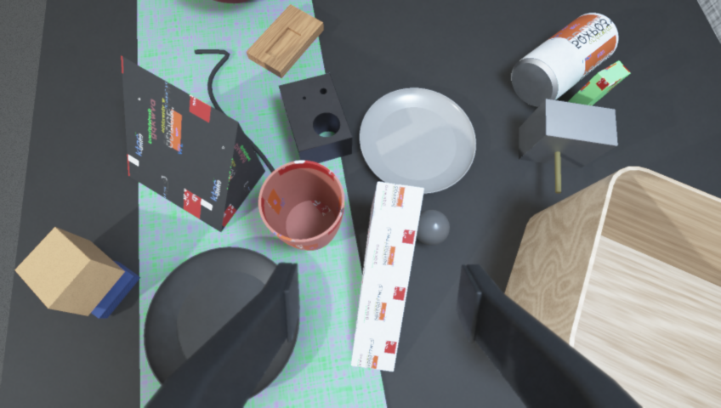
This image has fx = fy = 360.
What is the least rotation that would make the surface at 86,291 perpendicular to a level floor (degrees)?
approx. 18°

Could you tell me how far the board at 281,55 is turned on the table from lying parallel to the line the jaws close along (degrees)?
approx. 57°

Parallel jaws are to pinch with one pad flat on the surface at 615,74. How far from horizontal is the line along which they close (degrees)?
approx. 90°

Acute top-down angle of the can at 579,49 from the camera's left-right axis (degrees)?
approx. 39°

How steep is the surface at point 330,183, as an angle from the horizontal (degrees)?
approx. 87°

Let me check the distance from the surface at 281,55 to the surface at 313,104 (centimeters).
approx. 11.1 centimeters

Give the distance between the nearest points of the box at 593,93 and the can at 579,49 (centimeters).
approx. 1.1 centimeters

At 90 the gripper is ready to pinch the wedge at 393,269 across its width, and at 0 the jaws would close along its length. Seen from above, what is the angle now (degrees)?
approx. 83°

